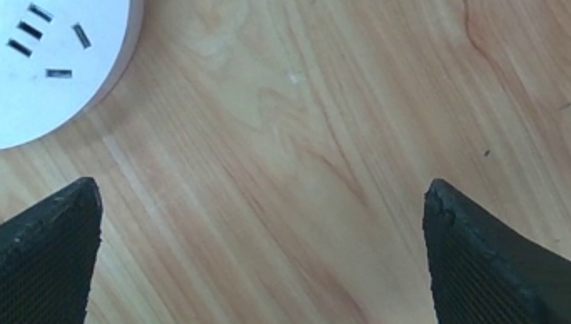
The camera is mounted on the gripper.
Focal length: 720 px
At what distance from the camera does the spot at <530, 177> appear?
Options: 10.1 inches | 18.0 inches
10.1 inches
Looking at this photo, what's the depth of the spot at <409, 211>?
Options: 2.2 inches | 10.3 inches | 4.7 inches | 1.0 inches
10.3 inches
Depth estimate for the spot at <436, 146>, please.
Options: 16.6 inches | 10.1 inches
10.1 inches
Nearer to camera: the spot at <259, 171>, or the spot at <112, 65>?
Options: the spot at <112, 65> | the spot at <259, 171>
the spot at <112, 65>
